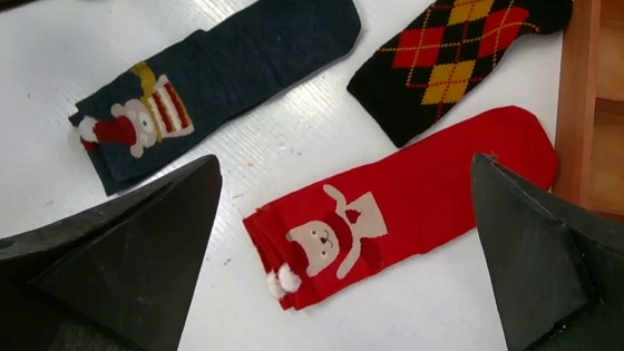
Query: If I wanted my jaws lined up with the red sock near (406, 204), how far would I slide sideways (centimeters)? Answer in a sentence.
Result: The side offset from the fingertips to the red sock near (406, 204) works out to 4.2 cm to the right.
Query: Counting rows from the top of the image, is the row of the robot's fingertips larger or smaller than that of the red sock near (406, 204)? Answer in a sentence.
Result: The row number is smaller for the robot's fingertips.
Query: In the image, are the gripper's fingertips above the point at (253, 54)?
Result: No.
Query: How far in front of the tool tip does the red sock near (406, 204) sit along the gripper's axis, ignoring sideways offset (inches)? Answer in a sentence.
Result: Along the gripper's pointing direction, the red sock near (406, 204) lies ahead of the fingertips by 3.4 in.
